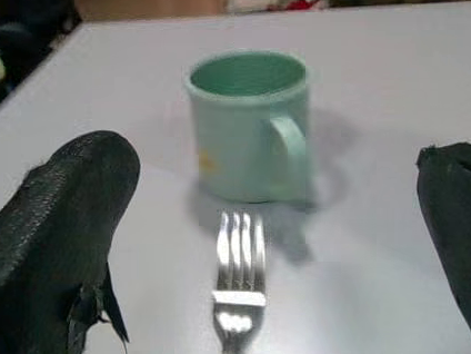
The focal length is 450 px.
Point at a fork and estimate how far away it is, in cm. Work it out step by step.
Pixel: (238, 279)
Edges: (212, 298), (266, 298)
Apparent span = 266 − 212 = 54 px
Physical span ≈ 2.6 cm
Distance = focal length × physical span / apparent span = 450 × 2.6 / 54 = 21.7 cm
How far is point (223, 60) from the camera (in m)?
0.31
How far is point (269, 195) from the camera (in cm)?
27.3
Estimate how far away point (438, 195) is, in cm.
8.9
